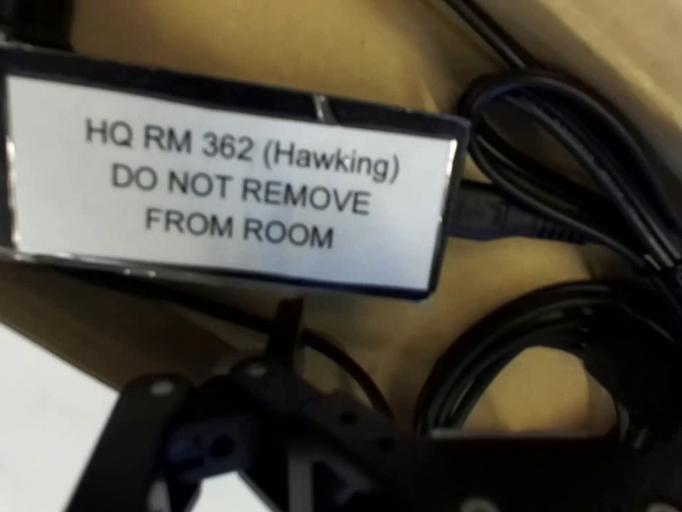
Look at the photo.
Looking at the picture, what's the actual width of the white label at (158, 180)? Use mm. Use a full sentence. The white label at (158, 180) is roughly 38 mm across.
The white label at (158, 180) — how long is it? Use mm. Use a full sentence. The physical length of the white label at (158, 180) comes to roughly 103 mm.
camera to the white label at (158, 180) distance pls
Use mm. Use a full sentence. The estimated depth of the white label at (158, 180) from the camera is 124 mm.
